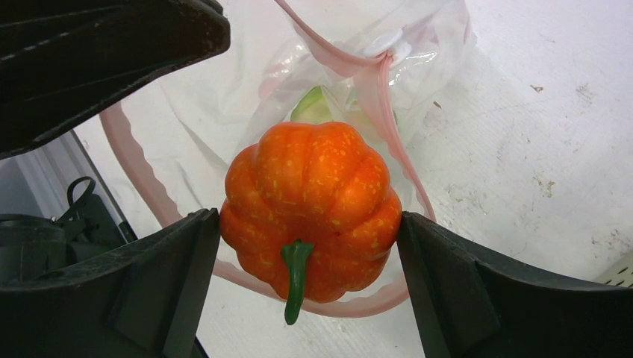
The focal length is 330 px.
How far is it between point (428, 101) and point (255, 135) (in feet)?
0.624

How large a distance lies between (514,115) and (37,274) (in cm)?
44.7

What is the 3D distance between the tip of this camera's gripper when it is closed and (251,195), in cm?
3.6

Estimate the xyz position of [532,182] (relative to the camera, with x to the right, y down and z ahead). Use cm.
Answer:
(19.7, 0.3, 29.0)

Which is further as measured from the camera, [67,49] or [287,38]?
[287,38]

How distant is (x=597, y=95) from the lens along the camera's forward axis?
29.3 centimetres

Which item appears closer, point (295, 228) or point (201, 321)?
point (295, 228)

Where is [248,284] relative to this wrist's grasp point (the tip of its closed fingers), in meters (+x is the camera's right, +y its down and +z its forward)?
(-0.065, 0.091, 0.185)

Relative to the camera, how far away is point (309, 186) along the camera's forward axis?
114 mm

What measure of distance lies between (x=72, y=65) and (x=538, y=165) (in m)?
0.340

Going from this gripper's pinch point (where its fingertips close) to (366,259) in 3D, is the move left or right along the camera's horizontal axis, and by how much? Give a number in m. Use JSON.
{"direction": "right", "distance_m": 0.023}

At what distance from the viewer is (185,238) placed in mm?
112

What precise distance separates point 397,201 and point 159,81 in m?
0.408

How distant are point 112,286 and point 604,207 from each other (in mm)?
353

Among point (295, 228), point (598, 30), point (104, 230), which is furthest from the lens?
point (104, 230)

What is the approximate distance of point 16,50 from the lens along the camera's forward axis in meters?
0.078

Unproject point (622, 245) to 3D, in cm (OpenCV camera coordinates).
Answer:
(25.3, 5.5, 26.2)

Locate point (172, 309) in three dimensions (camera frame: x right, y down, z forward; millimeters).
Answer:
(-44, 41, 100)

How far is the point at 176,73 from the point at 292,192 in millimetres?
386

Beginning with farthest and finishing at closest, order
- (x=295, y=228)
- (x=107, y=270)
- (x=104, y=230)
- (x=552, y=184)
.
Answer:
1. (x=104, y=230)
2. (x=552, y=184)
3. (x=295, y=228)
4. (x=107, y=270)

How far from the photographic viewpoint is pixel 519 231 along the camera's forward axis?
28.3 centimetres

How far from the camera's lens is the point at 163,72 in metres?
0.108

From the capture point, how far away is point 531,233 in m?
0.281

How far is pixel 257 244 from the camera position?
5.04 inches

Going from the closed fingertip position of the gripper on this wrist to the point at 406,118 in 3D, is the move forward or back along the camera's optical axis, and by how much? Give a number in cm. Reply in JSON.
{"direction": "forward", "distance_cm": 18.2}

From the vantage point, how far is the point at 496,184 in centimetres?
29.7

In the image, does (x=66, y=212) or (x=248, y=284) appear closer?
(x=248, y=284)
